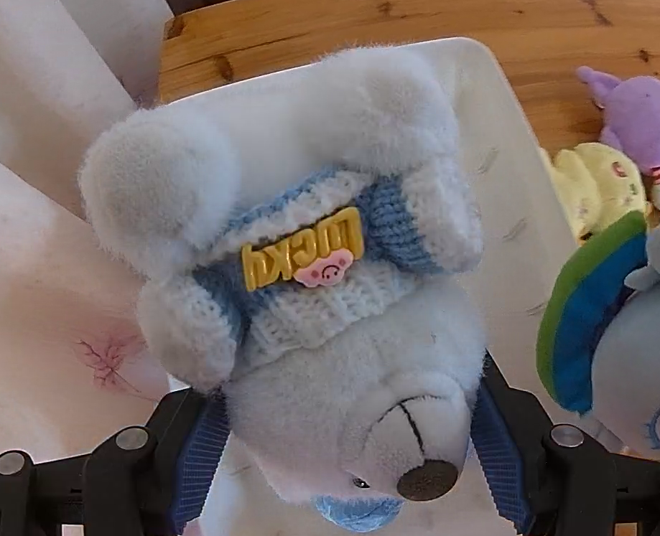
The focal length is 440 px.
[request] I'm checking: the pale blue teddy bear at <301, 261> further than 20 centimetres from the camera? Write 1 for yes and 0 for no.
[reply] 0
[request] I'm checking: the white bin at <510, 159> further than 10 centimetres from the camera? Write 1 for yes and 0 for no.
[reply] 1
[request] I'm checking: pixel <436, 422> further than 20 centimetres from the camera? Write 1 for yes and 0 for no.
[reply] 0
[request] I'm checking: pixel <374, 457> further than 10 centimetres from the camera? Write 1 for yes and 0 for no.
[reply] 0
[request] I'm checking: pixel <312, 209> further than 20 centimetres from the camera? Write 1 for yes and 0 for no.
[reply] 0
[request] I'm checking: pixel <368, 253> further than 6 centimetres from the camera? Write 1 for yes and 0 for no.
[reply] 1
